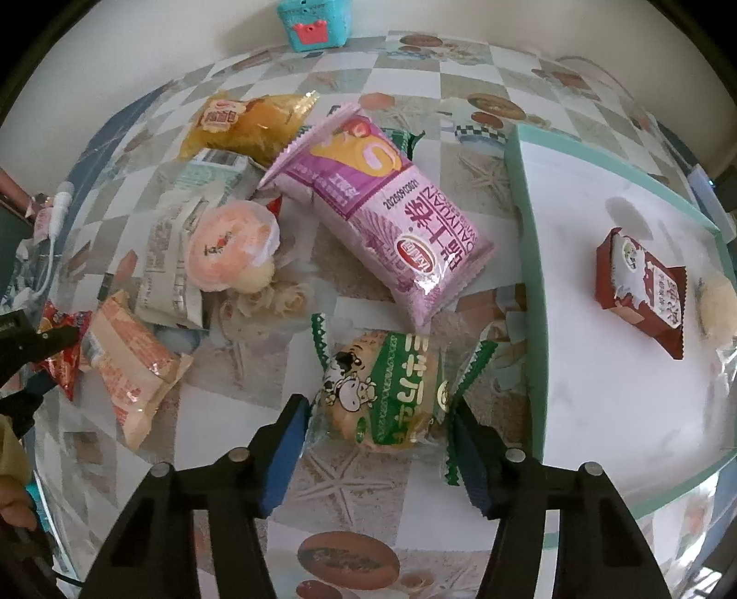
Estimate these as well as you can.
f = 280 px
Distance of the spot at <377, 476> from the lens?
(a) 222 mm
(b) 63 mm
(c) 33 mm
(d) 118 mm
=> d
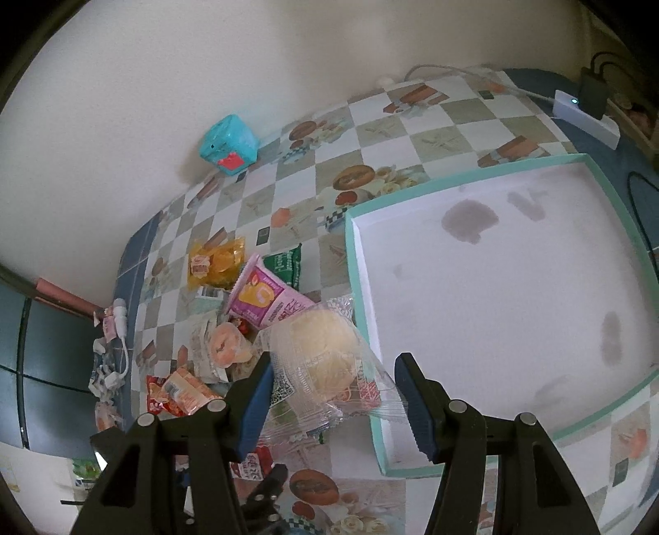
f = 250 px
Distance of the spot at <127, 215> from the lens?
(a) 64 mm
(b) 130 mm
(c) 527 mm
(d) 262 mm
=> c
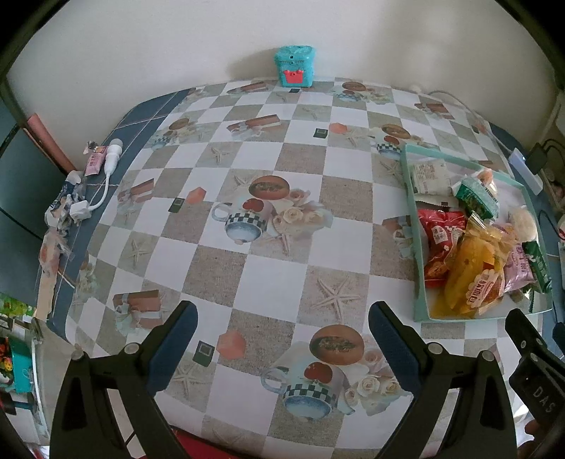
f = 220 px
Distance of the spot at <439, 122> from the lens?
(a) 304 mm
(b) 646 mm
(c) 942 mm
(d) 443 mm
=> a
